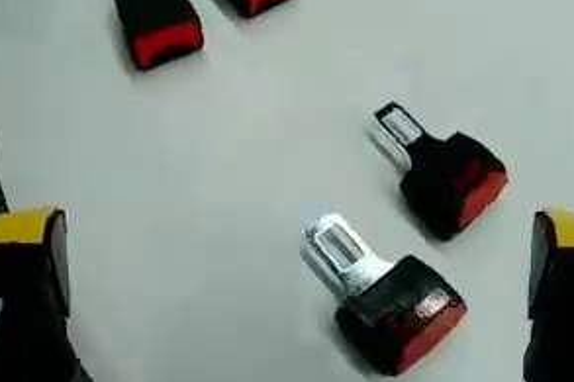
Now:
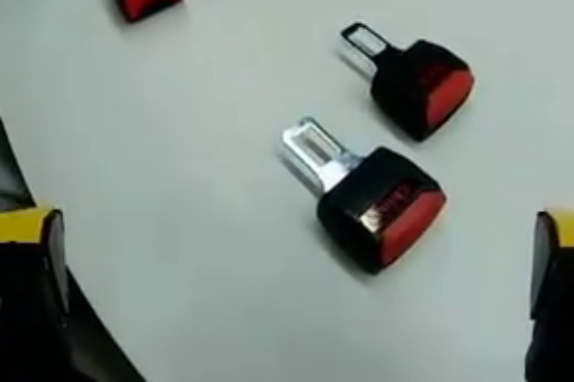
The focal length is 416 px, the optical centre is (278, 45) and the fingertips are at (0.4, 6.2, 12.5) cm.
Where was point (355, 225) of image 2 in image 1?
[374, 330]
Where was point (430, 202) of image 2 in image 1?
[451, 310]
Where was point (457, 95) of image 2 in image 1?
[489, 196]
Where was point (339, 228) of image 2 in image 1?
[357, 331]
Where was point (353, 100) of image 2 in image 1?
[379, 190]
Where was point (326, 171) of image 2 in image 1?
[349, 273]
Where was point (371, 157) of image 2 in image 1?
[397, 267]
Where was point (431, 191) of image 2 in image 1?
[454, 298]
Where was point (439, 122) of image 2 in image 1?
[468, 223]
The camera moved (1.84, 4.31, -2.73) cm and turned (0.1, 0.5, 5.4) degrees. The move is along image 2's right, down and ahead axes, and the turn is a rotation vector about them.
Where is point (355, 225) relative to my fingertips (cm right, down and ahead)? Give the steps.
Match in image 1: (374, 330)
Lens distortion: too large to triangulate
Depth ≈ 17.8 cm
Right of the camera ≈ 3.6 cm
Down from the camera ≈ 8.4 cm
Offset = (right, down, depth) − fingertips = (3.6, 8.4, 17.8) − (0.4, 6.2, 12.5) = (3.2, 2.2, 5.3) cm
If I closed now, would that point be between the fingertips? no
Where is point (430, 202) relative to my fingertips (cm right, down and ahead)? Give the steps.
Match in image 1: (451, 310)
Lens distortion: too large to triangulate
Depth ≈ 18.3 cm
Right of the camera ≈ 7.4 cm
Down from the camera ≈ 7.7 cm
Offset = (right, down, depth) − fingertips = (7.4, 7.7, 18.3) − (0.4, 6.2, 12.5) = (7.0, 1.5, 5.8) cm
If I closed now, would that point be between the fingertips? no
